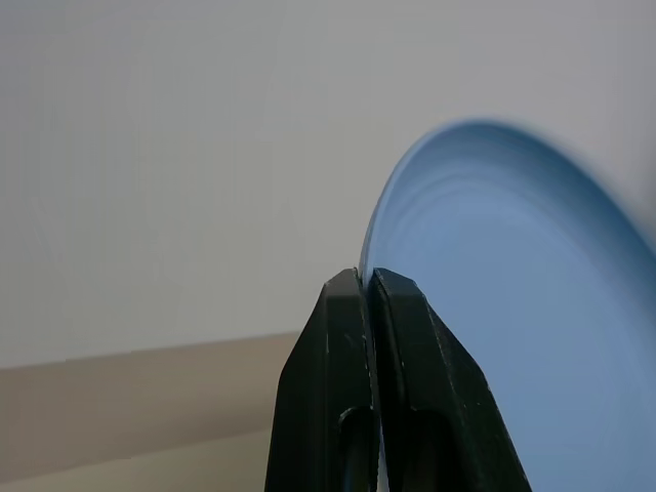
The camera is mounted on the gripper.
Tell me how far into the scene the surface at 491,169 sits, measured from the camera. -> 0.170 meters
How far back from the lens is the surface at 604,357? -> 0.177 meters
distance camera the surface at 485,268 -> 0.157 meters
What distance separates the surface at 491,169 from the surface at 604,357? -> 0.098 meters
Is the surface at 622,427 in front of the surface at 586,181, as seen from the camera? (Y/N) -> Y
What is the depth value of the surface at 525,206? -> 0.181 meters
how far is it the surface at 525,206 to the surface at 620,264 -> 0.065 meters
